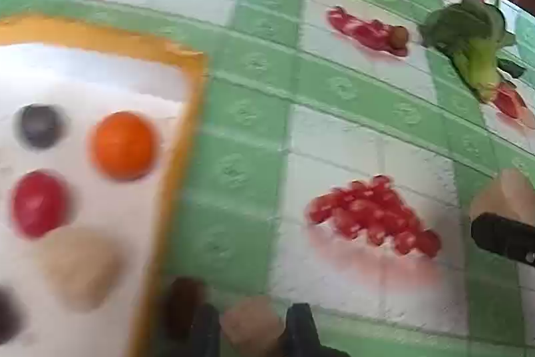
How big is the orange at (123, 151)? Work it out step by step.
Physical size ≈ 3.4 cm
Edge pixels: (123, 111), (123, 180)
Size in pixels = 180 - 111 = 69 px
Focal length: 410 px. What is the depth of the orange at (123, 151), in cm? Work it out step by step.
Depth = focal length × physical size / size in pixels = 410 × 3.4 / 69 = 20.2 cm
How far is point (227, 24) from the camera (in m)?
0.303
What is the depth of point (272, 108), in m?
0.267
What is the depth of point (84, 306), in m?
0.163
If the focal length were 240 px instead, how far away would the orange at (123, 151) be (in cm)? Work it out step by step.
Depth = focal length × physical size / size in pixels = 240 × 3.4 / 69 = 11.8 cm
